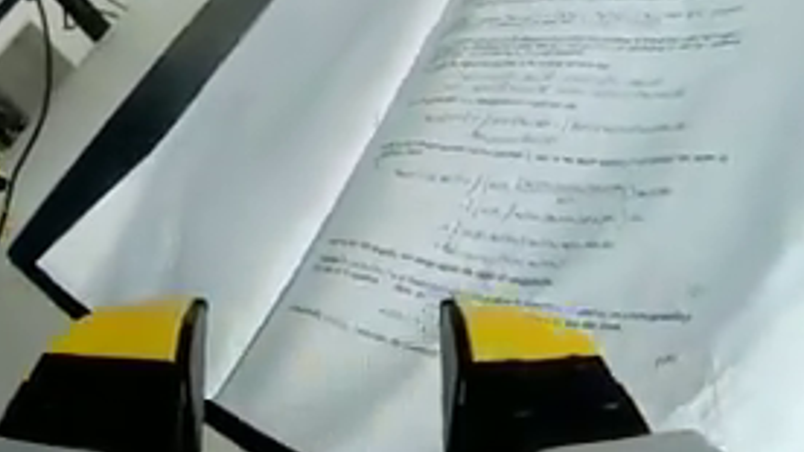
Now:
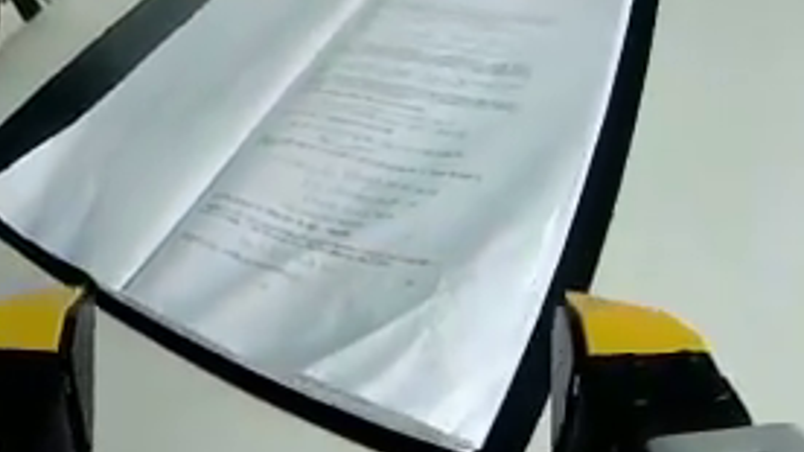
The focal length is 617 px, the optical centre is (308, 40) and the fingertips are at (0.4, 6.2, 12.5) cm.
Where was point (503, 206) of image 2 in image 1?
[777, 190]
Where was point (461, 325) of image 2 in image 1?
[762, 412]
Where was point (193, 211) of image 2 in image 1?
[305, 269]
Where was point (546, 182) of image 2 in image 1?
out of view
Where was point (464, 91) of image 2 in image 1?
[659, 30]
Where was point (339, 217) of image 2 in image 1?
[526, 255]
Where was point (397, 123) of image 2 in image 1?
[579, 93]
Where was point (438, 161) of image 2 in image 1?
[655, 141]
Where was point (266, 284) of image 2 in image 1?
[431, 378]
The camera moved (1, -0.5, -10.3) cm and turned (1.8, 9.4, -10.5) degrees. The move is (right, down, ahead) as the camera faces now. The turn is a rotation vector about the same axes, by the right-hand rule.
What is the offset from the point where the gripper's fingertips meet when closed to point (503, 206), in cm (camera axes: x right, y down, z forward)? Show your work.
Same point in image 1: (777, 190)
Lens distortion: too large to triangulate
Depth by eye ≈ 24.2 cm
Right of the camera ≈ 8.1 cm
Down from the camera ≈ 7.0 cm
Offset = (right, down, depth) − fingertips = (8.1, 7.0, 24.2) − (0.4, 6.2, 12.5) = (7.7, 0.8, 11.7) cm
Would the fingertips close on that exact spot? no
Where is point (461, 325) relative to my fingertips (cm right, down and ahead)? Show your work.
Same point in image 1: (762, 412)
Lens distortion: too large to triangulate
Depth by eye ≈ 19.9 cm
Right of the camera ≈ 5.5 cm
Down from the camera ≈ 10.2 cm
Offset = (right, down, depth) − fingertips = (5.5, 10.2, 19.9) − (0.4, 6.2, 12.5) = (5.1, 4.0, 7.4) cm
Would the fingertips close on that exact spot? no
